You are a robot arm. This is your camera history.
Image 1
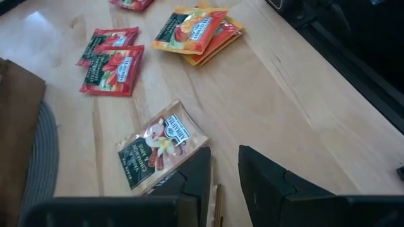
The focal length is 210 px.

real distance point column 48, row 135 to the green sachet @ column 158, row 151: 6.2in
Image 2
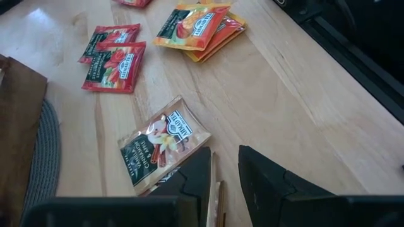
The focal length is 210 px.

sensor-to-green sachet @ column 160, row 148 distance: 6.9in
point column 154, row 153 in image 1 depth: 6.9in
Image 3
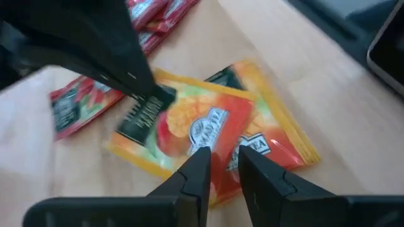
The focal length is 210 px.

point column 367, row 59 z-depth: 4.5in
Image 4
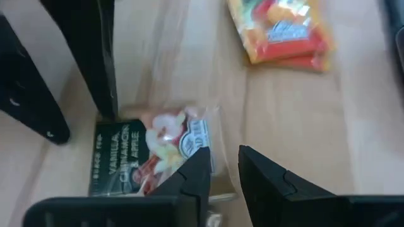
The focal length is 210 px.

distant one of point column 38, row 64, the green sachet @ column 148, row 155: Point column 38, row 64
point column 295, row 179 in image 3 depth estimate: 2.7in
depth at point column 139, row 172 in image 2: 6.7in
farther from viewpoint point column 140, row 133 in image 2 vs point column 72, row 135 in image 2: Point column 72, row 135 in image 2
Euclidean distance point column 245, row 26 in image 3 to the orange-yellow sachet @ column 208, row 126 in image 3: 3.8in
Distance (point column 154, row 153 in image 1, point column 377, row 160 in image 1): 6.3in
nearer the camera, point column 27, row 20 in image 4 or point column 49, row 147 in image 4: Point column 49, row 147 in image 4
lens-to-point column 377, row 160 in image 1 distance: 5.1in
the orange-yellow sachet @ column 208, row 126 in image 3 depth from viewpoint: 4.7in
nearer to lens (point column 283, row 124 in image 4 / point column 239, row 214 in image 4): Point column 239, row 214 in image 4
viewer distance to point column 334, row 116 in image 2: 5.8in
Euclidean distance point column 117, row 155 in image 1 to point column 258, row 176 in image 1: 6.3in
